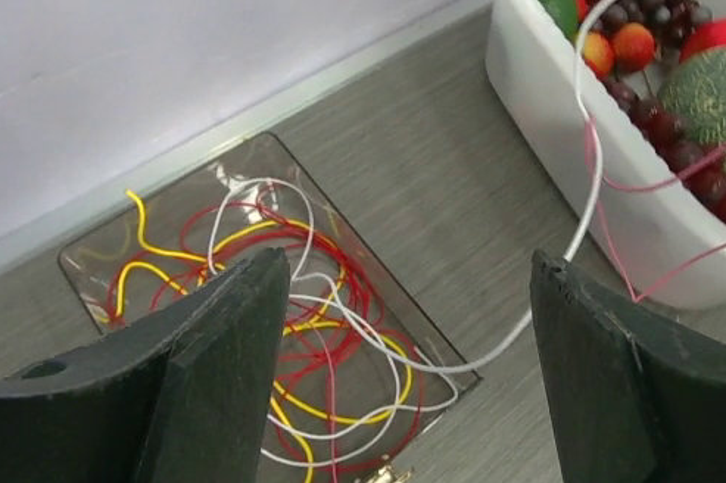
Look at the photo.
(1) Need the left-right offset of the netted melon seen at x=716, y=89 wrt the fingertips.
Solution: right 21.0 centimetres
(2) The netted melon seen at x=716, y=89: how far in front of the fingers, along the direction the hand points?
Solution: roughly 22.5 centimetres
